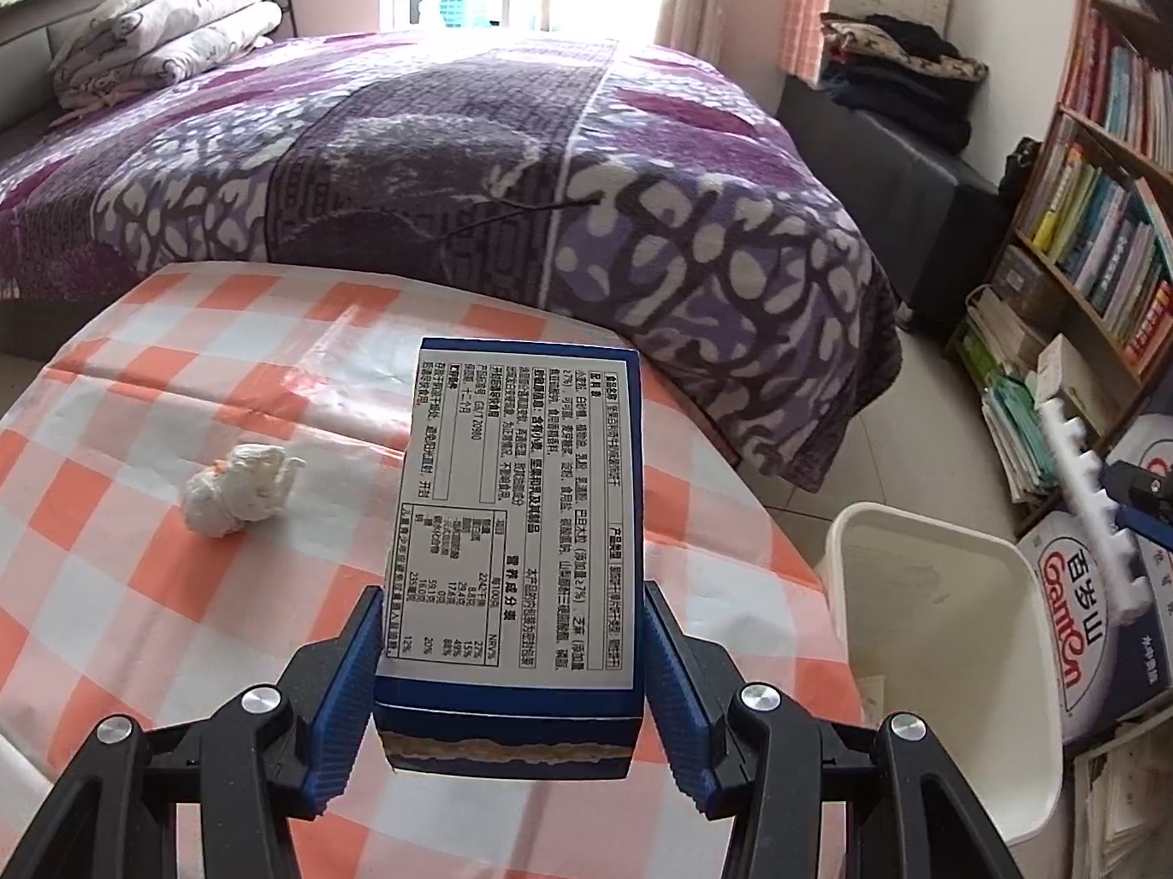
Judged by actual dimensions rather than image size, the smaller of the crumpled white tissue at pixel (236,488) and the blue carton at pixel (523,527) is the crumpled white tissue.
In the frame, the bin at pixel (942,638) relative to the blue carton at pixel (523,527) is on the right.
The way the bin at pixel (942,638) must go, vertically in the frame, to land at the crumpled white tissue at pixel (236,488) is up.
The position of the blue carton at pixel (523,527), relative to the crumpled white tissue at pixel (236,488) in the camera's left/right, up/down and forward/back directions, is 130 mm right, 3 mm down and 110 mm back.
Pushing the bin at pixel (942,638) to the crumpled white tissue at pixel (236,488) moves it, in depth from the camera, closer
